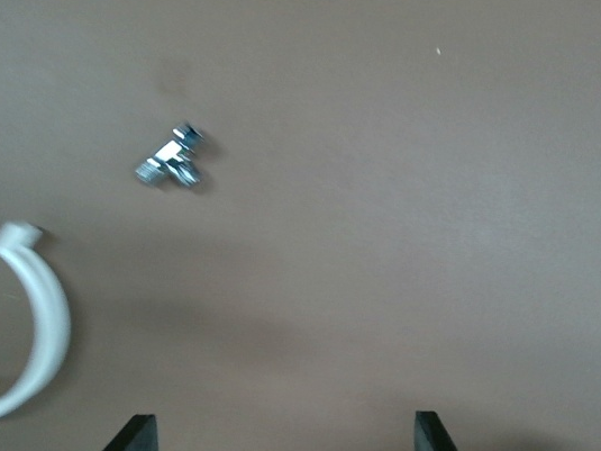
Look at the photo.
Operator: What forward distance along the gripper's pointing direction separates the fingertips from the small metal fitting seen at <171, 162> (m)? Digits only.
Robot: 0.191
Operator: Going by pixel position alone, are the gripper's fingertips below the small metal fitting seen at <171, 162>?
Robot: yes
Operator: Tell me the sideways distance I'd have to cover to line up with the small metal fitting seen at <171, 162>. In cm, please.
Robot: left: 10.5
